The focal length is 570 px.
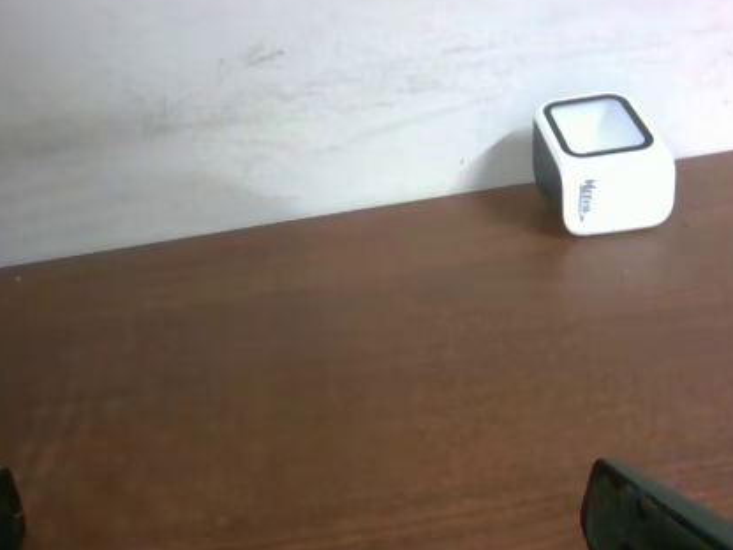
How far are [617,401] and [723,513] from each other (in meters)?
0.08

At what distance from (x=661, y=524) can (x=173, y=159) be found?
0.60m

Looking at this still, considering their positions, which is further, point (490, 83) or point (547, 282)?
point (490, 83)

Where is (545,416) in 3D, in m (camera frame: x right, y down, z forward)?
(0.103, 0.083, 0.341)

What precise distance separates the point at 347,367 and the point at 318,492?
0.11 m

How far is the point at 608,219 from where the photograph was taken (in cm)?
51.2

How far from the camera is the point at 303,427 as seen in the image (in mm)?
353

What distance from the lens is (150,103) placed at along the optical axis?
1.868 feet

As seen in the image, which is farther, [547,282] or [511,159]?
[511,159]

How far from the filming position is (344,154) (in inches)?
24.22

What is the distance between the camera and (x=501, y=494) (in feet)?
0.97

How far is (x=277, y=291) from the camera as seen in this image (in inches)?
19.84

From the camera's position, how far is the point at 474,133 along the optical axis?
615 mm

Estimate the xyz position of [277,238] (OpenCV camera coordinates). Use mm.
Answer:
(-95, -38, 602)

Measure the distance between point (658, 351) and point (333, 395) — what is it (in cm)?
20.9

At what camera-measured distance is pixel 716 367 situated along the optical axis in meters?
0.36

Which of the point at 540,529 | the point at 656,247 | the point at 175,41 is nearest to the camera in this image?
the point at 540,529

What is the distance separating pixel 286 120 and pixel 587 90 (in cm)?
30.5

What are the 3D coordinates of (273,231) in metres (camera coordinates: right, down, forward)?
(-0.101, -0.047, 0.617)

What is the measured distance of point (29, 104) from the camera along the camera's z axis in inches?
21.99

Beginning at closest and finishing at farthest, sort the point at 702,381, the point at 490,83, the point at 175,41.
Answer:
the point at 702,381 < the point at 175,41 < the point at 490,83

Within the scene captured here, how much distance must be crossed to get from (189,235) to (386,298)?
0.931 ft

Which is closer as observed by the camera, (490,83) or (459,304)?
(459,304)
